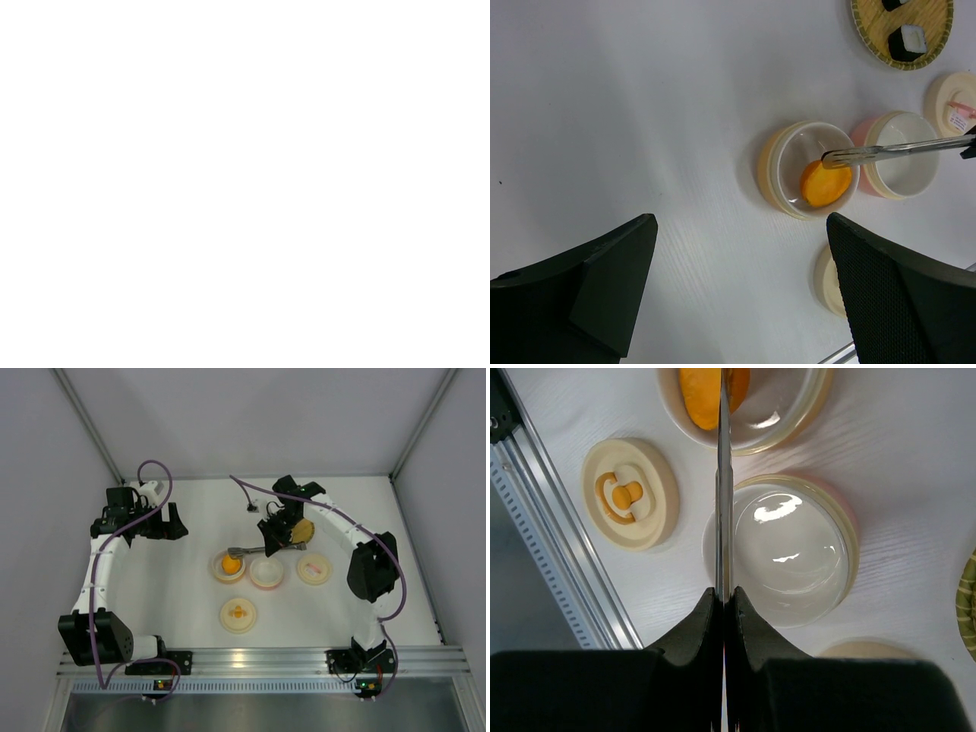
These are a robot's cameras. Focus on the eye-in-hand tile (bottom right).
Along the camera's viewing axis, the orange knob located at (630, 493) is 11.5 in out.
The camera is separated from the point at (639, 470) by 11.1 in.
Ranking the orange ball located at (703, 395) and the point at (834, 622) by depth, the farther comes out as the point at (834, 622).
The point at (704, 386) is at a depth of 8.0 in.
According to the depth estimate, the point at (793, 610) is 9.2 in from the camera.
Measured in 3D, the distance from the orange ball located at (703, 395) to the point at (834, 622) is 8.4 in.
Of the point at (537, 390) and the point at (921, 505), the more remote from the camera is the point at (537, 390).
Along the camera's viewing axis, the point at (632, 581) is 14.2 in out.
